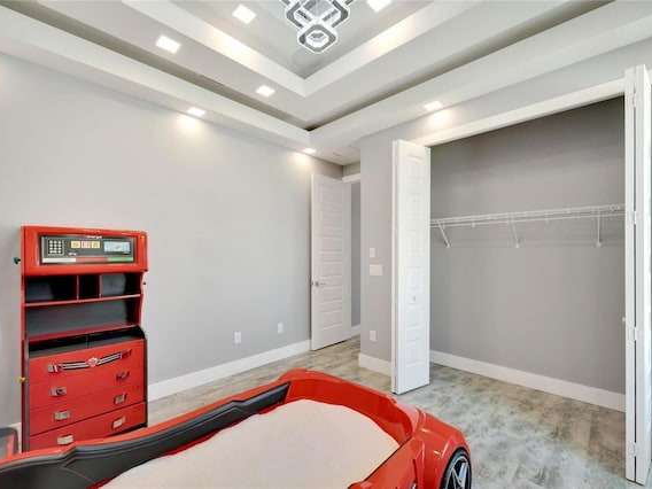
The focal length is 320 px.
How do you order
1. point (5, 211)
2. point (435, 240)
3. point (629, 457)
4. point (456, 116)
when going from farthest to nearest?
point (435, 240) > point (456, 116) > point (5, 211) > point (629, 457)

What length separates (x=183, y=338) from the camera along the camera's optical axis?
10.3 feet

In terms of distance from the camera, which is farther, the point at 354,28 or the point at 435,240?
the point at 435,240

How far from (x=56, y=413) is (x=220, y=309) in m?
1.66

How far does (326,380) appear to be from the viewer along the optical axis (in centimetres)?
180

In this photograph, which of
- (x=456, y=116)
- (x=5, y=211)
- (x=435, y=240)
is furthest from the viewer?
(x=435, y=240)

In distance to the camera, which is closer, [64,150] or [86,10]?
[86,10]

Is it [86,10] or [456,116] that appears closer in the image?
[86,10]

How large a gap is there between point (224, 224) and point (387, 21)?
243 cm

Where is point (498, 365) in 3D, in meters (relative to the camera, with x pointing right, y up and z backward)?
(1.83, -1.29, -3.37)

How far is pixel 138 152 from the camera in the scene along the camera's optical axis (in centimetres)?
287

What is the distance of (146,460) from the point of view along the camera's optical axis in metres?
1.27

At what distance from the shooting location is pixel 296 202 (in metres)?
4.29

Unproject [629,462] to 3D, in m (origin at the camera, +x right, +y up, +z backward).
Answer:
(1.79, -1.28, -1.88)

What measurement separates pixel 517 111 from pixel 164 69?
310 cm

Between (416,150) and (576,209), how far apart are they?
151 cm

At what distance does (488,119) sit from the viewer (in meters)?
2.81

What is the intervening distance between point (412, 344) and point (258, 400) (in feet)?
6.29

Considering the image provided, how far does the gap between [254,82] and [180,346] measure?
259cm

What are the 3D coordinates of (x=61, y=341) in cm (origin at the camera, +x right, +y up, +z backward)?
(-180, -66, -213)

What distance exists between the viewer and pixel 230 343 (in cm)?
354

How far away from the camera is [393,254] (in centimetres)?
302

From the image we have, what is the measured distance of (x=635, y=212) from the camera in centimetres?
185
